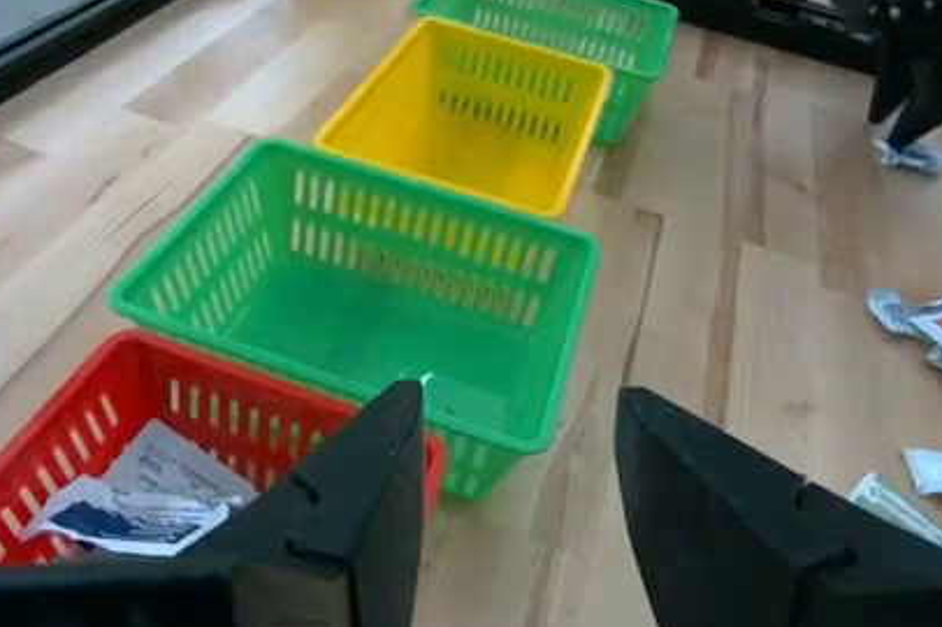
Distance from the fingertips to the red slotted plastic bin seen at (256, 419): 15 centimeters.
